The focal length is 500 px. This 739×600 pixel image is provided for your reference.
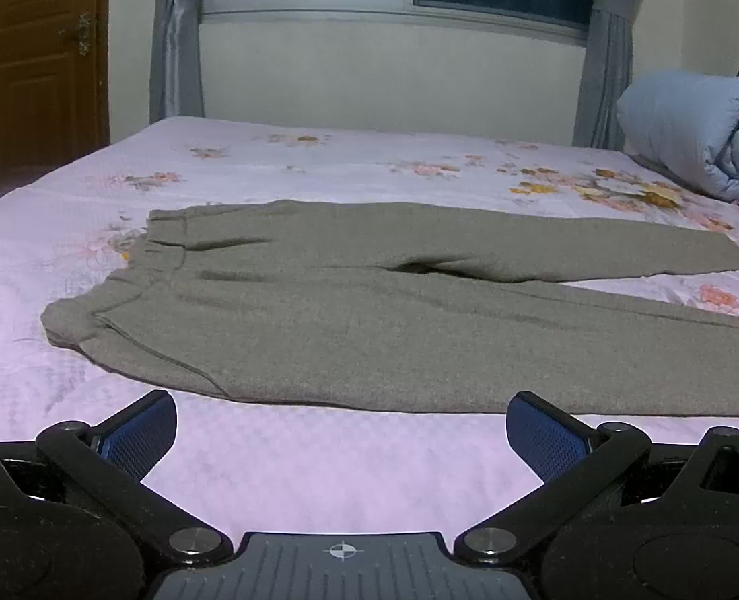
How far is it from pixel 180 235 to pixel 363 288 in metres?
0.22

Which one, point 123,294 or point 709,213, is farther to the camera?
point 709,213

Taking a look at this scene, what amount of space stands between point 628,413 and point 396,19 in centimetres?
183.2

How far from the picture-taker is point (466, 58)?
1.76m

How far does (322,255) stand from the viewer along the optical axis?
47.7 centimetres

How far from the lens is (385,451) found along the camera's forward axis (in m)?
0.27

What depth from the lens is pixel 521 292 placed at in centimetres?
45.0

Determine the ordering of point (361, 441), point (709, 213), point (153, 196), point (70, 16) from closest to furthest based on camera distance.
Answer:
point (361, 441) < point (153, 196) < point (709, 213) < point (70, 16)

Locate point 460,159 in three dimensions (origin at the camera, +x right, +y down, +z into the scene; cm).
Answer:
(20.0, -30.4, 105.2)

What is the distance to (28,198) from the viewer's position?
645mm

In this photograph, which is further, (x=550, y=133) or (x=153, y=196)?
(x=550, y=133)

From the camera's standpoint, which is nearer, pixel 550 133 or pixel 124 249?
pixel 124 249

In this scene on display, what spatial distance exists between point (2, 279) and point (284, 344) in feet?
1.06

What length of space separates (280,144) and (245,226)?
68.0 centimetres

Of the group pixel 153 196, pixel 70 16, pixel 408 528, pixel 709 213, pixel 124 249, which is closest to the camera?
pixel 408 528

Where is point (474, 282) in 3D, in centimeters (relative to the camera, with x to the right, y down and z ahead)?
(9.5, -1.6, 45.2)

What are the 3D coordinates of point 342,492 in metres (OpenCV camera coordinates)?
(-0.013, 0.096, 0.237)

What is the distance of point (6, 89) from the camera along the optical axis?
5.475 ft

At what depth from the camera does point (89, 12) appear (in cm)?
156.6

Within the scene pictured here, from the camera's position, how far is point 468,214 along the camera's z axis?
63.3 centimetres

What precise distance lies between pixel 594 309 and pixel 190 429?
13.95 inches

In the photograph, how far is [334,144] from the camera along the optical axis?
1.17 m

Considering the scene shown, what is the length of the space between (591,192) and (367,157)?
461 mm
